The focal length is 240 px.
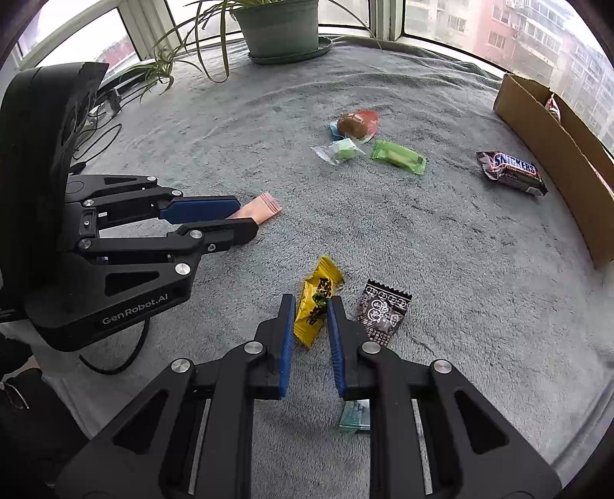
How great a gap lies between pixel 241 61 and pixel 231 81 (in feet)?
0.343

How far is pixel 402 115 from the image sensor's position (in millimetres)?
205

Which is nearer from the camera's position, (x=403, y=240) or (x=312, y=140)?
(x=403, y=240)

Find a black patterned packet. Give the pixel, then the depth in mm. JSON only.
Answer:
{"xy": [383, 314], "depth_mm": 120}

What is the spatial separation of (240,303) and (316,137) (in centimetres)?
15.3

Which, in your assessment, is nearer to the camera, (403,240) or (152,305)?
(152,305)

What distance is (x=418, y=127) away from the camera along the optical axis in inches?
7.60

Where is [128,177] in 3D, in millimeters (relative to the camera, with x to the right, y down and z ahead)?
(-126, -45, 125)

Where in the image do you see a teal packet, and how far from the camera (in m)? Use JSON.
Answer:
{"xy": [354, 416], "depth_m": 0.097}

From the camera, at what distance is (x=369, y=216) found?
0.154 m

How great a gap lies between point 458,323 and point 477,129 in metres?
0.211

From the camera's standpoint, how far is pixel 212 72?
333 millimetres

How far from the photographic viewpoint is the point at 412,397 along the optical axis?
61 mm

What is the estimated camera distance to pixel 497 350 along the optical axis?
102 mm

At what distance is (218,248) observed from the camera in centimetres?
12.8

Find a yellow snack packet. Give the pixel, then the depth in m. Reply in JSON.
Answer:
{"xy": [316, 301], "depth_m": 0.119}

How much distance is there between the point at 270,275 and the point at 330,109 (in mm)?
180

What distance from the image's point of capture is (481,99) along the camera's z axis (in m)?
0.221

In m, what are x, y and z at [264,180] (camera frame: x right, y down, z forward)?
(-0.034, -0.049, 0.180)

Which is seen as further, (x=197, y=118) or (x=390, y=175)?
(x=197, y=118)
